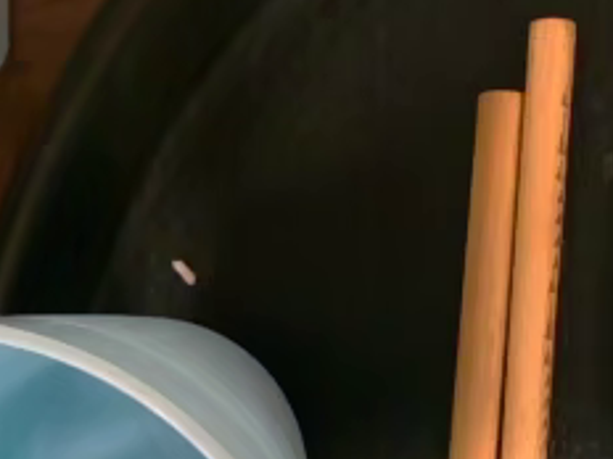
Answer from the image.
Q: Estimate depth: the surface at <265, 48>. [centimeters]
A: 16.8 cm.
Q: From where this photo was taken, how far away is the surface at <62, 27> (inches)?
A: 7.8 in.
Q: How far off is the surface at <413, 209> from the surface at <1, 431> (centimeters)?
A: 8.1 cm.
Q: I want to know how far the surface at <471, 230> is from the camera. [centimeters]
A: 14.3 cm.
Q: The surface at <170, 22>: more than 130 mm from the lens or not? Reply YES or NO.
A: YES.
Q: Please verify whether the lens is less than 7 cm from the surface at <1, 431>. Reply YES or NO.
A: NO.
